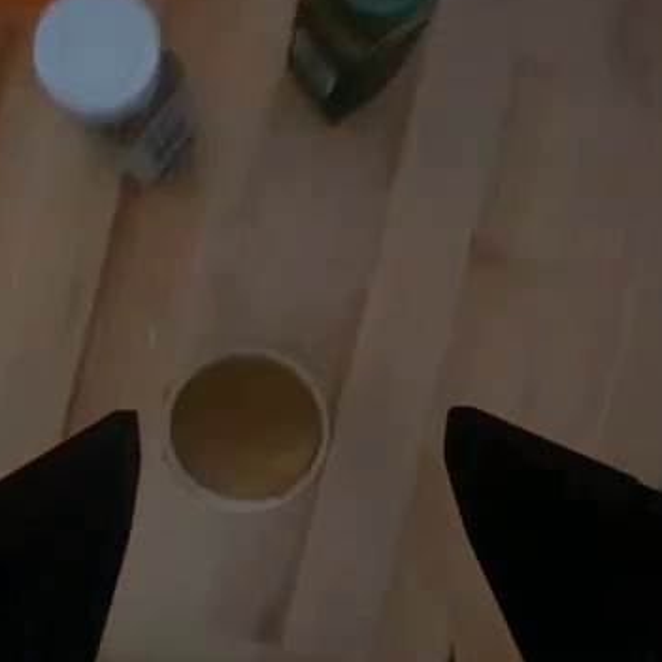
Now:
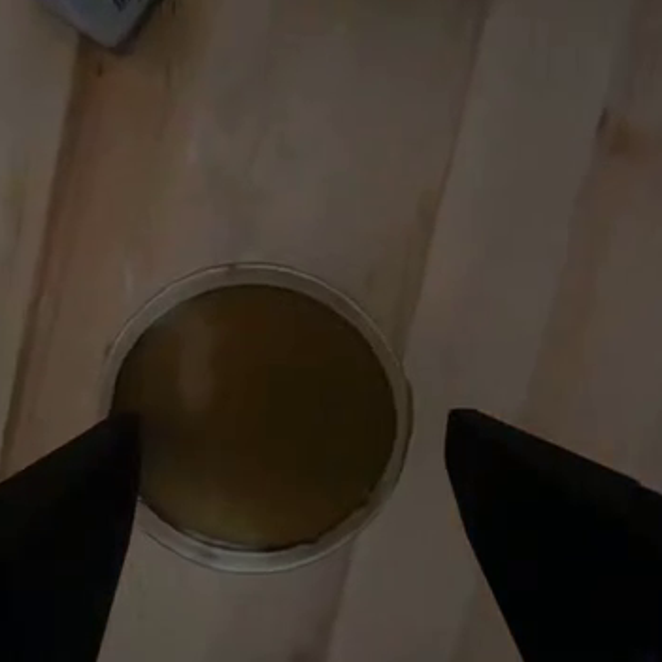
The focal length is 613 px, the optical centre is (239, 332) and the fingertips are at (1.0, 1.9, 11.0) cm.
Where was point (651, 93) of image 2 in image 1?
[504, 223]
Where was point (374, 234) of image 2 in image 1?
[319, 317]
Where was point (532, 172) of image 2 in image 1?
[427, 274]
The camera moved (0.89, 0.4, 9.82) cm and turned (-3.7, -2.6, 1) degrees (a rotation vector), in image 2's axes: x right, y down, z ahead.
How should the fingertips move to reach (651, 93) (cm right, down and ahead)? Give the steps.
In image 1: (504, 223)
Lens distortion: small
Without the rotation = (504, 223) rotated by (3.7, 2.6, -1) degrees = (539, 174)
Disparity in x = 539 - 651 = -112 px
Pixels from centre = 539 - 239 = 300 px
Depth = (focal length · move right - pixels from centre · move ahead) / disparity = (613 · 0.89 - 300 · 9.82) / (-112) = (545.57 - 2946) / (-112) = -2400.43 / (-112) = 21.4 cm
Right of the camera ≈ 14.6 cm
Down from the camera ≈ -8.5 cm
Offset = (right, down, depth) - fingertips = (14.6, -8.5, 21.4) - (1.0, 1.9, 11.0) = (13.6, -10.4, 10.4) cm
Would closing now pinch that exact spot? no
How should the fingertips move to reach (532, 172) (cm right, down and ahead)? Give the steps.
In image 1: (427, 274)
Lens distortion: small
Without the rotation = (427, 274) rotated by (3.7, 2.6, -1) degrees = (458, 229)
Disparity in x = 458 - 532 = -74 px
Pixels from centre = 458 - 239 = 219 px
Depth = (focal length · move right - pixels from centre · move ahead) / disparity = (613 · 0.89 - 219 · 9.82) / (-74) = (545.57 - 2150.58) / (-74) = -1605.01 / (-74) = 21.7 cm
Right of the camera = (x - centre x) · depth / focal length = (532 - 239) · 21.7 / 613 = 10.4 cm
Down from the camera = (y - centre y) · depth / focal length = (172 - 332) · 21.7 / 613 = -5.7 cm
Offset = (right, down, depth) - fingertips = (10.4, -5.7, 21.7) - (1.0, 1.9, 11.0) = (9.4, -7.6, 10.7) cm
Would closing now pinch that exact spot? no
